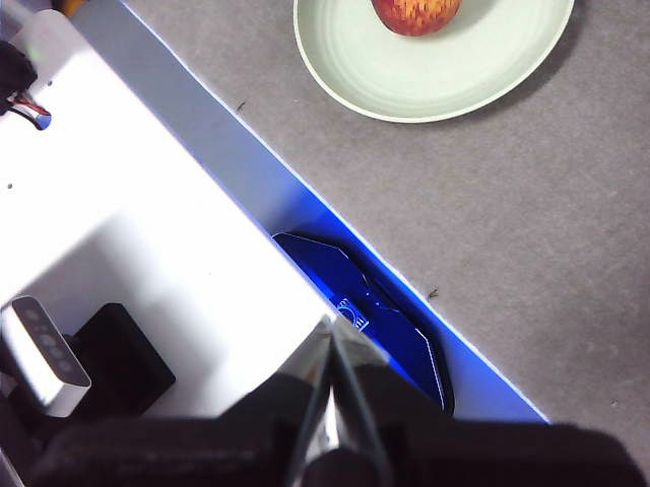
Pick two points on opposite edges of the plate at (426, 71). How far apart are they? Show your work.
True size ≈ 16.8 cm
Edges: (304, 61), (542, 61)
Size in the image = 542 - 304 = 238 px
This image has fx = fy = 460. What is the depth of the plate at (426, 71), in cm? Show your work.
Distance from the camera = focal length × true size / size in the image = 460 × 16.8 / 238 = 32.5 cm
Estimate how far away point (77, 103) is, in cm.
42.3
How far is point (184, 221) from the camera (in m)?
0.376
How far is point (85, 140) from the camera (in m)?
0.414
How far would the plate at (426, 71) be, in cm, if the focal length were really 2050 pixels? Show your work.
Distance from the camera = focal length × true size / size in the image = 2050 × 16.8 / 238 = 144.7 cm
